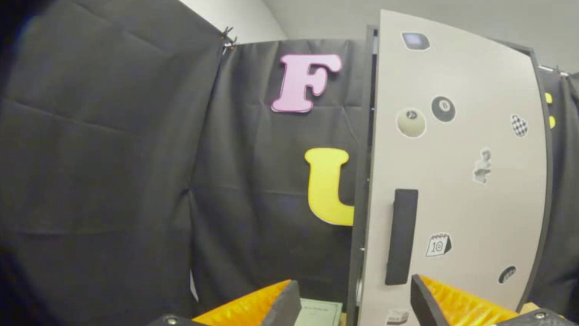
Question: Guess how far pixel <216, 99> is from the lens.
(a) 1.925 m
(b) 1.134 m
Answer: (b) 1.134 m

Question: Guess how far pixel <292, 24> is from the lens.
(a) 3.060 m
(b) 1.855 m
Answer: (a) 3.060 m

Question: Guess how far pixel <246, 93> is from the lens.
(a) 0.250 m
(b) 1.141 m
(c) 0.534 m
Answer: (b) 1.141 m

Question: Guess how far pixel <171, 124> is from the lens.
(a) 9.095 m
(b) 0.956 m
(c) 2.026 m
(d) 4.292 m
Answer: (b) 0.956 m

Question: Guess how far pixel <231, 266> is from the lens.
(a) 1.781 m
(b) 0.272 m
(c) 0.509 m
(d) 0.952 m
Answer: (d) 0.952 m

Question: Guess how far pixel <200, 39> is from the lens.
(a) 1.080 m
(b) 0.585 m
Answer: (a) 1.080 m

